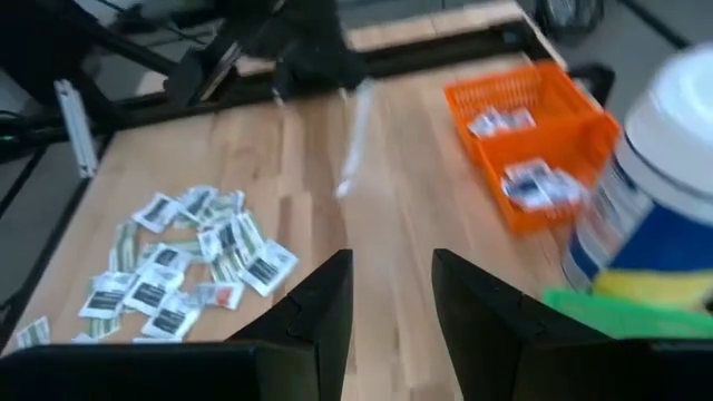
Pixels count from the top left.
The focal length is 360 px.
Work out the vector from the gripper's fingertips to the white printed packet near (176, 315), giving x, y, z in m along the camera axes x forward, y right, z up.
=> (0.286, -0.217, -0.110)
